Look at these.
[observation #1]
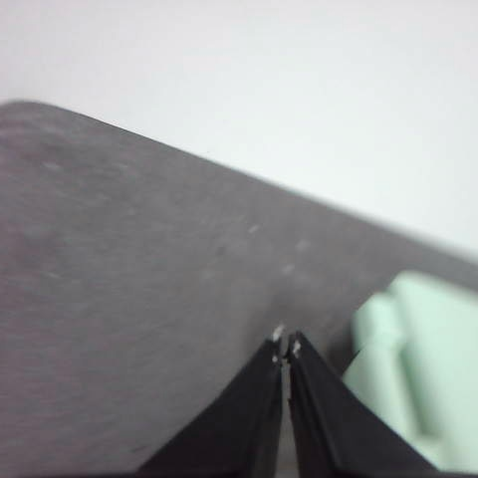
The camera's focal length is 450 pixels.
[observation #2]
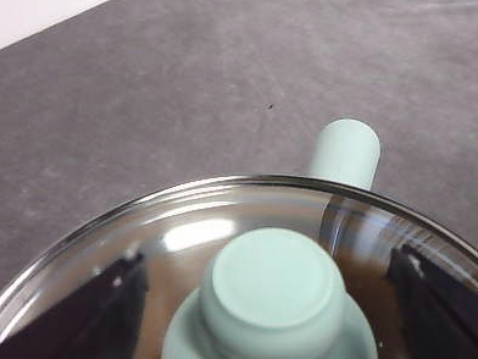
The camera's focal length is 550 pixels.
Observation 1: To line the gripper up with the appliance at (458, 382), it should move 9.5 cm right and 9.3 cm down.
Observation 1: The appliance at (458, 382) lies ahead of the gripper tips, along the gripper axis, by 10.5 cm.
